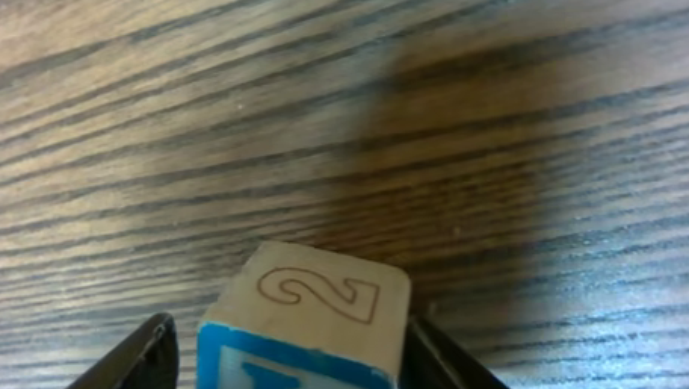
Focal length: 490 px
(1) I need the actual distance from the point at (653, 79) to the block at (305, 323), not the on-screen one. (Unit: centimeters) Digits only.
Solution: 6.5
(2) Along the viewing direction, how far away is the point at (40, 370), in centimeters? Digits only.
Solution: 12.7
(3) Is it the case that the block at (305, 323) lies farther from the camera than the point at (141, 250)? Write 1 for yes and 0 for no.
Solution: 0
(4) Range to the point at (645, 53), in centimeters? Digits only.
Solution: 7.8
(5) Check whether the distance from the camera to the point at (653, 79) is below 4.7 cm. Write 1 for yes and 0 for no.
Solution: 0
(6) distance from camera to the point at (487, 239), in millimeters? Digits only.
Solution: 92
